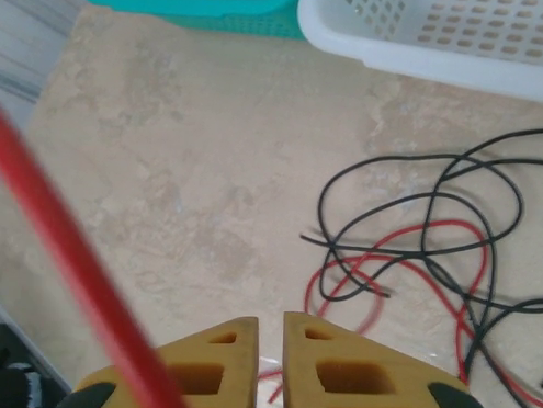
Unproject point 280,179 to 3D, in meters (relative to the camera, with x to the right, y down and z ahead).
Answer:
(0.008, -0.022, 0.382)

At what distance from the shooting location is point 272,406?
0.342m

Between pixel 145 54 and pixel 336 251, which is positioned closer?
pixel 336 251

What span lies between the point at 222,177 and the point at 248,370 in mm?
351

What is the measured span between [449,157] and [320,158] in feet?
0.341

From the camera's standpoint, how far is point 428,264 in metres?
0.304

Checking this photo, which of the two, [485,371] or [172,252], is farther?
[172,252]

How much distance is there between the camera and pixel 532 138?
29.1cm

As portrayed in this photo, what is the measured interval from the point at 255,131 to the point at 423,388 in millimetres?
358

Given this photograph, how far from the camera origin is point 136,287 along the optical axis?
436 millimetres

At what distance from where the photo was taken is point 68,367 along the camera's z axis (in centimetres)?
45.9

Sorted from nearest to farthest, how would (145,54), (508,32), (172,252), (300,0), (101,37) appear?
(300,0) → (508,32) → (172,252) → (145,54) → (101,37)

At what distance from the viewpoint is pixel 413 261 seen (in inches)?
12.34

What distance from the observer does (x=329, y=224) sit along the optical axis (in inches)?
13.80

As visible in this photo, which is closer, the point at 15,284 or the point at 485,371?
the point at 485,371

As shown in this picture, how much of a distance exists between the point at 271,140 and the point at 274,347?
0.583ft

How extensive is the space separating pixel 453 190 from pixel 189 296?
0.806ft

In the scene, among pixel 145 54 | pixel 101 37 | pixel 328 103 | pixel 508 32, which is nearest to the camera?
pixel 508 32

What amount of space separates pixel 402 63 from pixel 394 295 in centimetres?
16.5

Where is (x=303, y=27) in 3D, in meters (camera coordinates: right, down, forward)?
(0.021, -0.114, 0.274)

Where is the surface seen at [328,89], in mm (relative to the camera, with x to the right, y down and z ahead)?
(51, -102, 377)

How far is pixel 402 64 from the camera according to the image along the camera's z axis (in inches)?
9.34

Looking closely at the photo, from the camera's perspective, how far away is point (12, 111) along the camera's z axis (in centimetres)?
64.7
